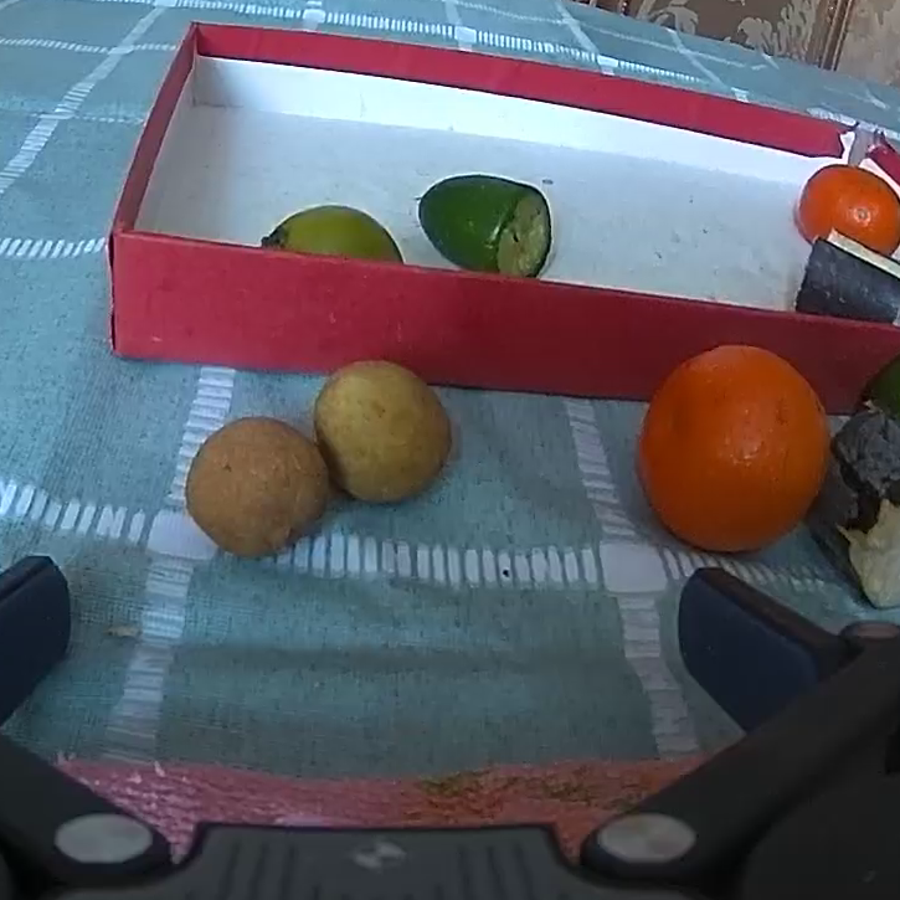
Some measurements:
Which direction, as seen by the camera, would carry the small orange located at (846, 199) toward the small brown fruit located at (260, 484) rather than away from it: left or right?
Left

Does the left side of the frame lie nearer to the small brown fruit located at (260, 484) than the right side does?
Yes

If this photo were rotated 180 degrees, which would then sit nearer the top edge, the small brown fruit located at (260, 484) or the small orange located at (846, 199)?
The small brown fruit

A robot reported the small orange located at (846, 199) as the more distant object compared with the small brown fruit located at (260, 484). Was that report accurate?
Yes

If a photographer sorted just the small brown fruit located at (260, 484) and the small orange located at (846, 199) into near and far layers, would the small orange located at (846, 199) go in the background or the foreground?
The background

